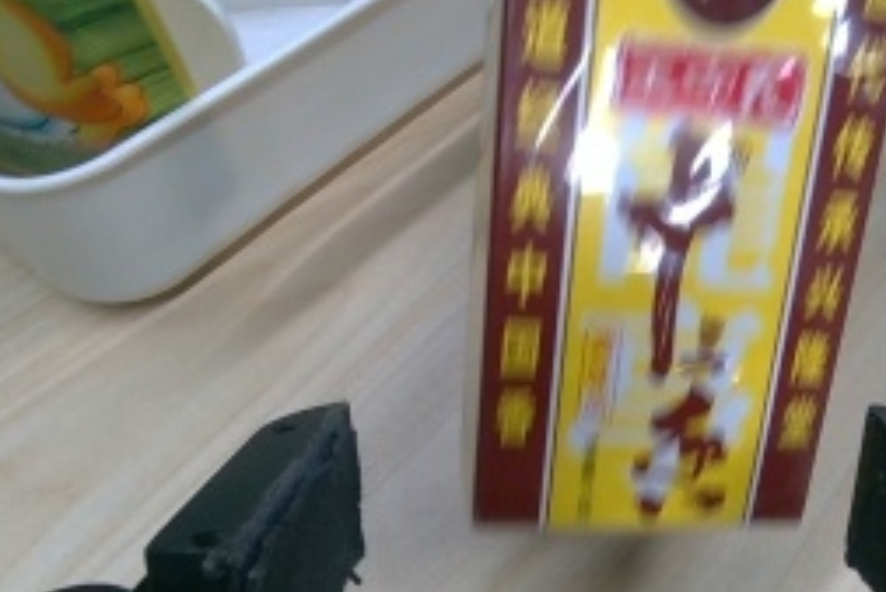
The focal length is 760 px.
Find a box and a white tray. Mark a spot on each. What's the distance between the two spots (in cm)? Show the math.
Box: at (691, 99), depth ~ 11.3 cm
White tray: at (120, 222), depth ~ 16.6 cm
Difference across the image ~ 11.4 cm
Depth difference = 16.6 - 11.3 = 5.3 cm
Total distance = sqrt(difference across the image**2 + depth difference**2) = sqrt(11.4**2 + 5.3**2) = 12.6 cm
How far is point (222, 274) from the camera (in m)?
0.20
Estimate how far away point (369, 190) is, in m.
0.22
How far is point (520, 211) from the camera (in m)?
0.12
